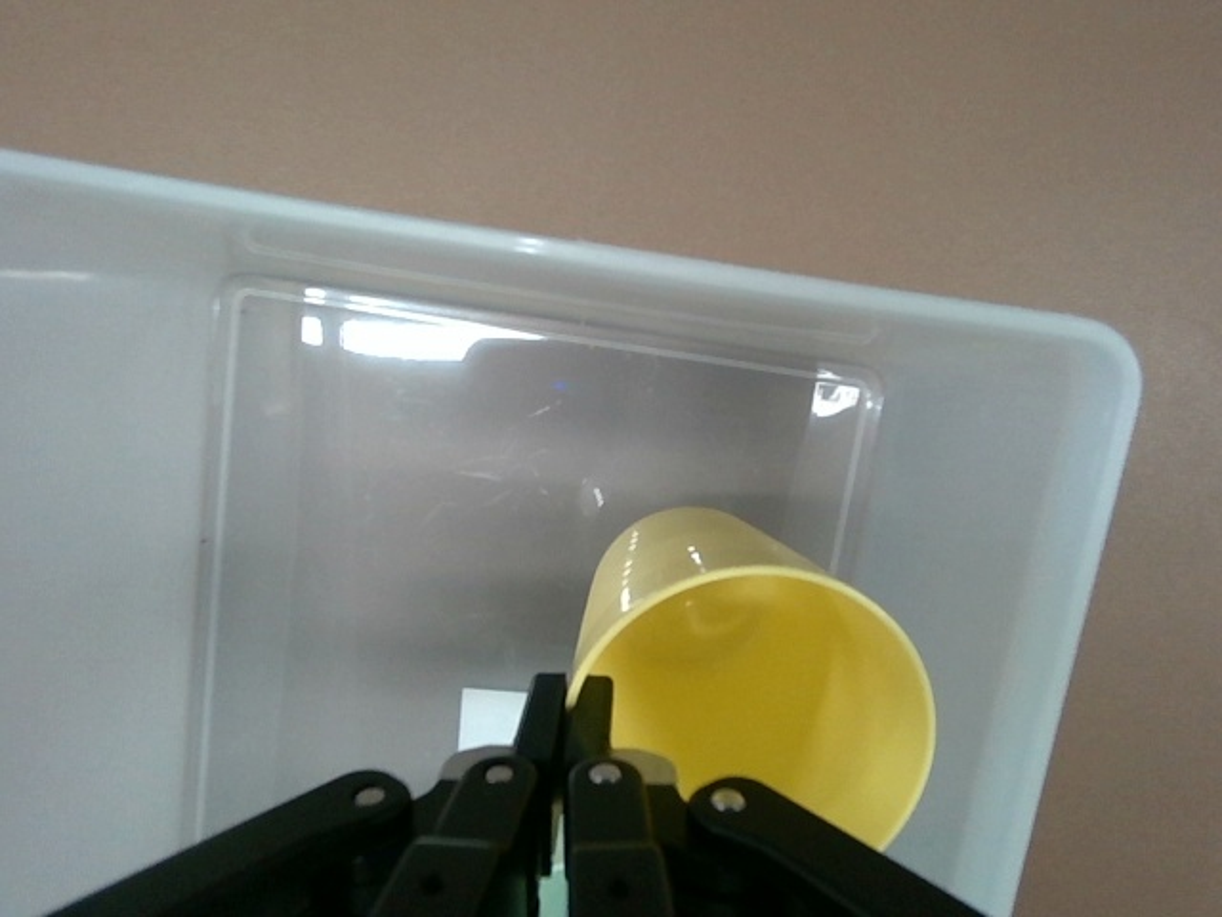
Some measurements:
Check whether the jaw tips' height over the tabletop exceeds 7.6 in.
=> Nope
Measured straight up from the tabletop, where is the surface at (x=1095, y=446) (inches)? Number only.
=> 3.9
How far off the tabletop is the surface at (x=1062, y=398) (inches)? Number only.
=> 3.5
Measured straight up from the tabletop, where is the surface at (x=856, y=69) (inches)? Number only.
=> 0.0
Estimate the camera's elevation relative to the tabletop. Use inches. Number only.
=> 9.8
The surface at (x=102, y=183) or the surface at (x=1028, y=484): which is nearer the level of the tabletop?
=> surface at (x=1028, y=484)
